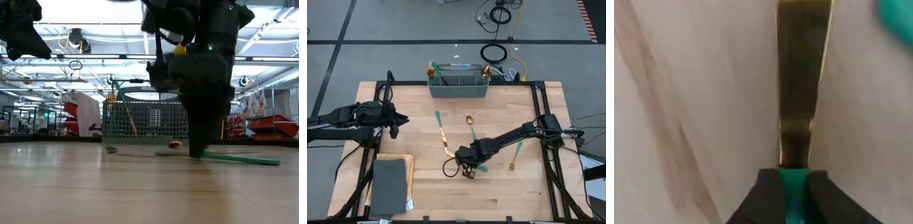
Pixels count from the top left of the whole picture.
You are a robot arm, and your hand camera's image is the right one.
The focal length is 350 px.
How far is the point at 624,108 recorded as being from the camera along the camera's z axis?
0.126 meters

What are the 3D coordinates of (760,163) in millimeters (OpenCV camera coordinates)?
(-1, 18, 122)

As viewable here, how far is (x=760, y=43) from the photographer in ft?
0.386

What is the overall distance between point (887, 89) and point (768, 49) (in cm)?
4.0

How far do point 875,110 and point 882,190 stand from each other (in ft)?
0.090

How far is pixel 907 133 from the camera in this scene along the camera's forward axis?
4.48 inches

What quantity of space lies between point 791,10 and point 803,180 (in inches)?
2.08

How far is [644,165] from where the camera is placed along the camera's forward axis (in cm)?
12.7

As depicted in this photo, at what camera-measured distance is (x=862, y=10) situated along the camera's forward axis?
110 mm

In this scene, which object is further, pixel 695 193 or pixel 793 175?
pixel 695 193

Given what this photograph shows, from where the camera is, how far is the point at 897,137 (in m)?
0.114

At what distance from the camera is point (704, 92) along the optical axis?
0.122m

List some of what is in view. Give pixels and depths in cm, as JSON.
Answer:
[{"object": "gold blade", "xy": [803, 54], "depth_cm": 11.3}]

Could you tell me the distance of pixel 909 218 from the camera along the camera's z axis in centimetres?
11.8

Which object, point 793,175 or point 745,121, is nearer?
point 793,175

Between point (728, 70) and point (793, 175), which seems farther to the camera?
point (728, 70)

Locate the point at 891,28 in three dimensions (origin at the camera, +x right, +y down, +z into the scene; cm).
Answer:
(3.9, -2.5, 10.9)
